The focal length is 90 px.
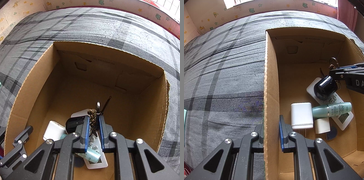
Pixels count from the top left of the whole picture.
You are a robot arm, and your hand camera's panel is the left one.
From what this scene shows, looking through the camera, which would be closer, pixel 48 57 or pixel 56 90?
pixel 48 57

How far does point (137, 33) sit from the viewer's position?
0.322 m

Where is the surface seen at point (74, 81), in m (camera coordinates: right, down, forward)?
(-0.042, -0.022, 0.226)

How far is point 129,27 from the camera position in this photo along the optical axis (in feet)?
1.131

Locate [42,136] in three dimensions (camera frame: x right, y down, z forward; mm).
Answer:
(-125, 116, 173)

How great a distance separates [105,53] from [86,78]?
0.098 meters

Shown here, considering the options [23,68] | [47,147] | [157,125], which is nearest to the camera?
[47,147]

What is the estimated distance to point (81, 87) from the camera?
0.219m

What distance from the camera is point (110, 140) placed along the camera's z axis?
0.227 feet

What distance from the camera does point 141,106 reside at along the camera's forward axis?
16.3cm

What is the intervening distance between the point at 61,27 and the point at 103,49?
0.450 m

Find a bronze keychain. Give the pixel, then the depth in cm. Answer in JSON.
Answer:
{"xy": [92, 118], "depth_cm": 11.7}

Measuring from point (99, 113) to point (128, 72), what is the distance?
0.308 feet

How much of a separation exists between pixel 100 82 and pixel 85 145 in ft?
0.541

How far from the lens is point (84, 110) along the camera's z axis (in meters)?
0.176

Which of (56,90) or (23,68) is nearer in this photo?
(56,90)

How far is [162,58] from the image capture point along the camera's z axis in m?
0.254

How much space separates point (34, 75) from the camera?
0.128m

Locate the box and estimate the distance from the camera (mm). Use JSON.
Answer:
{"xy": [123, 55], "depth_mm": 120}
